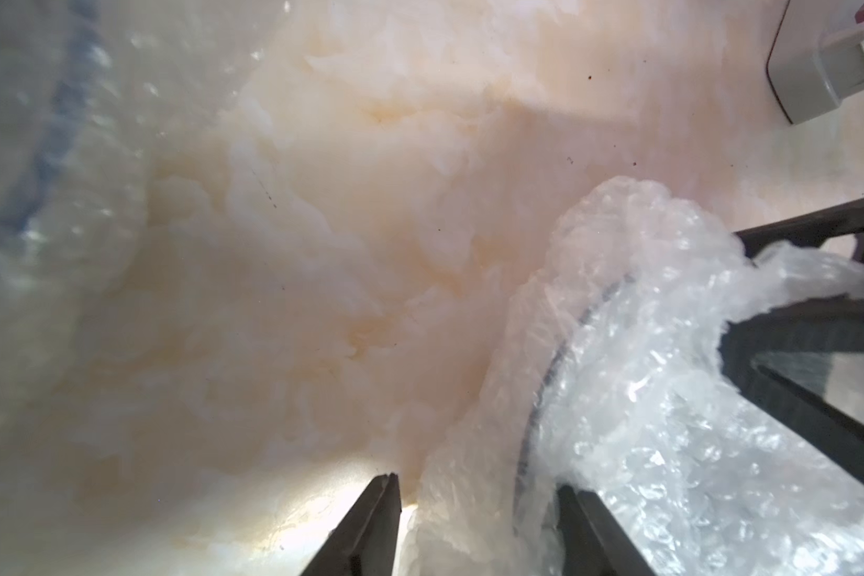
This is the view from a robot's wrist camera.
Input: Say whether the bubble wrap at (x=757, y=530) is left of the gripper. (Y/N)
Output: N
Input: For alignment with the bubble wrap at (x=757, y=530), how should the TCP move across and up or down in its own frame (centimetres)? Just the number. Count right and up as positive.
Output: [9.0, -2.3]
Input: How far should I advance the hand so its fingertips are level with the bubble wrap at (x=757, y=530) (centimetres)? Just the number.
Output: 0.6
